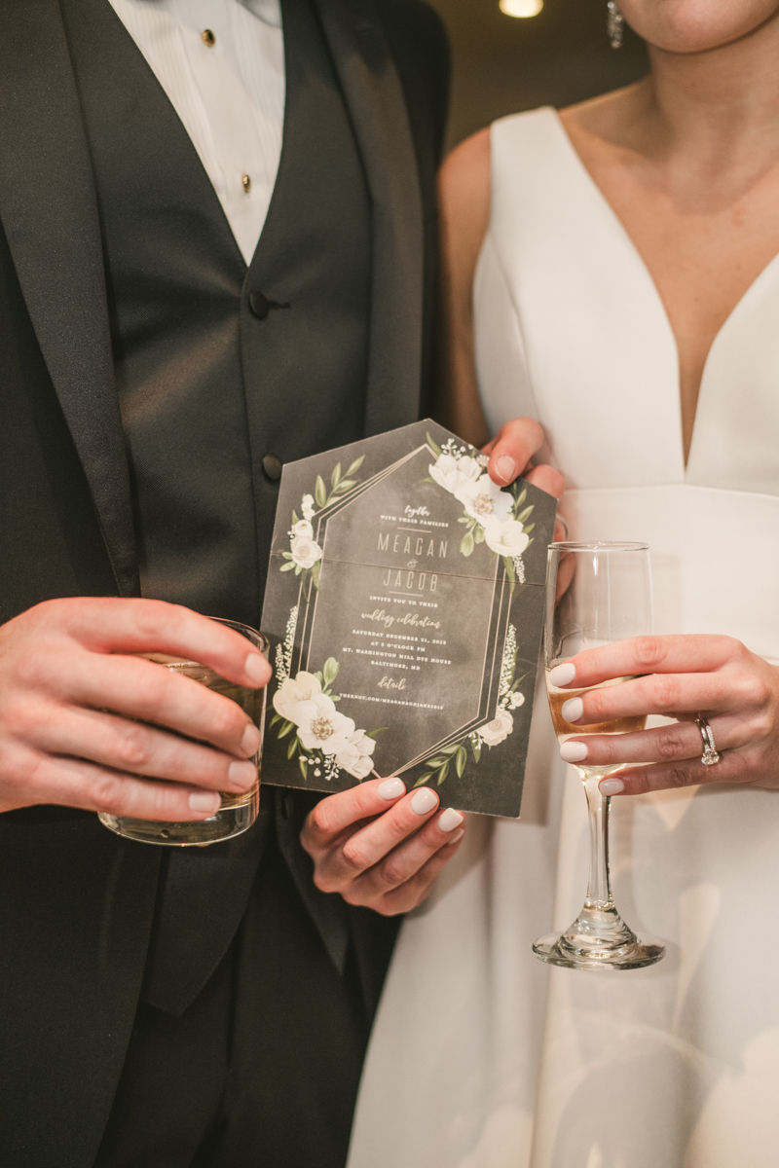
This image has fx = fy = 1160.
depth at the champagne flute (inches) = 20.9
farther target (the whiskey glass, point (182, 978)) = point (182, 978)
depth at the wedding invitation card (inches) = 21.7
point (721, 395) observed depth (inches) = 25.5
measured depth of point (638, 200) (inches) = 28.8
